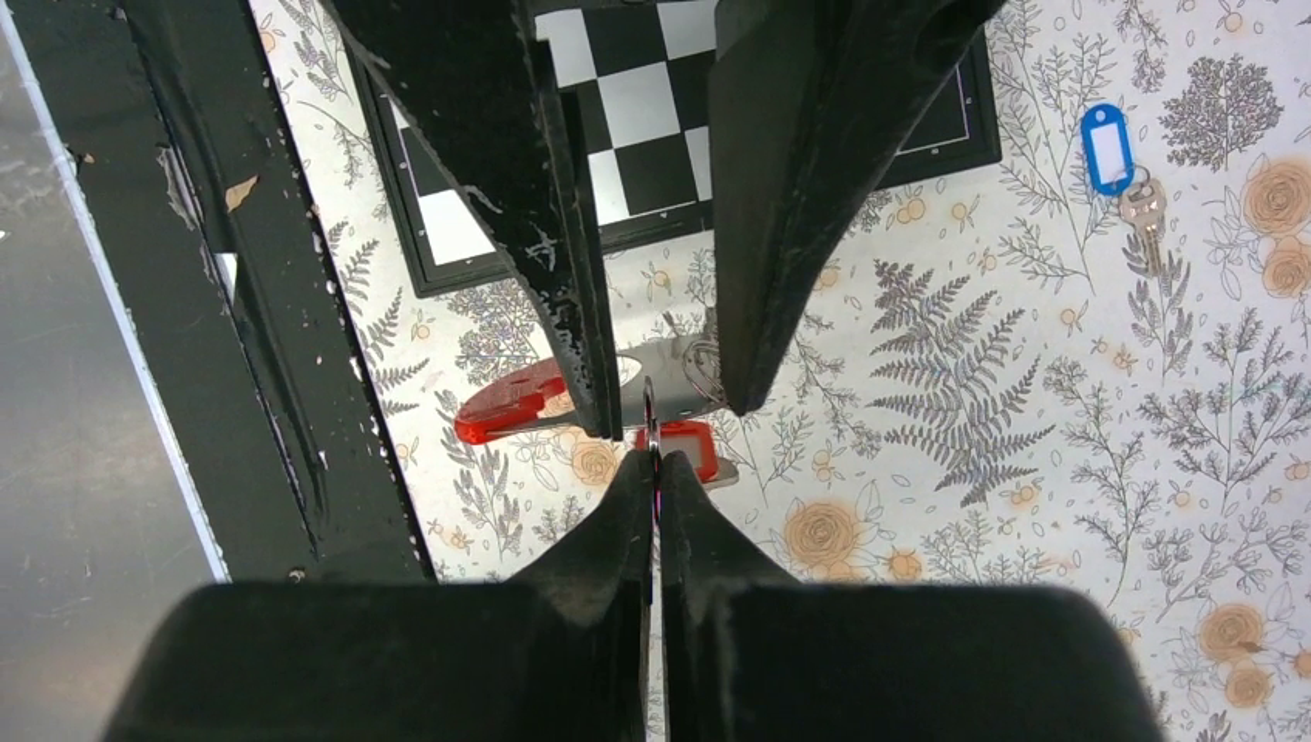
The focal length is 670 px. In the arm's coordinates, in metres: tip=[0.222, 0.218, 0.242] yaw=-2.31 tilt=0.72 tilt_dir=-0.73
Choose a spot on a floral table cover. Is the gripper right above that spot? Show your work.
Floral table cover: at (1030, 424)
Spot straight below the gripper: (668, 345)
Offset right in the picture: about 0.212 m
Offset up in the picture: about -0.048 m
Picture right, in the arm's axes = (cos(yaw), sin(yaw)) = (cos(-2.31), sin(-2.31)) = (-0.674, -0.739)
Picture up, in the arm's axes = (-sin(yaw), cos(yaw)) = (0.739, -0.674)
Move = offset right * picture right + offset up * picture up = 0.212 * (-0.674, -0.739) + (-0.048) * (0.739, -0.674) = (-0.178, -0.124) m
Target = tip + move = (0.222, 0.218) + (-0.178, -0.124) = (0.044, 0.094) m
Length of the move = sqrt((-0.178)^2 + (-0.124)^2) = 0.217 m
Lined up (within 0.02 m)? 0.217 >= 0.02, so no
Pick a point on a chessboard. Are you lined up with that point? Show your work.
Chessboard: at (629, 53)
Spot straight below the gripper: (668, 345)
Offset right in the picture: about -0.018 m
Offset up in the picture: about 0.152 m
Picture right, in the arm's axes = (cos(yaw), sin(yaw)) = (cos(-2.31), sin(-2.31)) = (-0.674, -0.739)
Picture up, in the arm's axes = (-sin(yaw), cos(yaw)) = (0.739, -0.674)
Move = offset right * picture right + offset up * picture up = -0.018 * (-0.674, -0.739) + 0.152 * (0.739, -0.674) = (0.124, -0.089) m
Target = tip + move = (0.222, 0.218) + (0.124, -0.089) = (0.346, 0.129) m
Length of the move = sqrt(0.124^2 + (-0.089)^2) = 0.153 m
Lined up (within 0.02 m)? 0.153 >= 0.02, so no
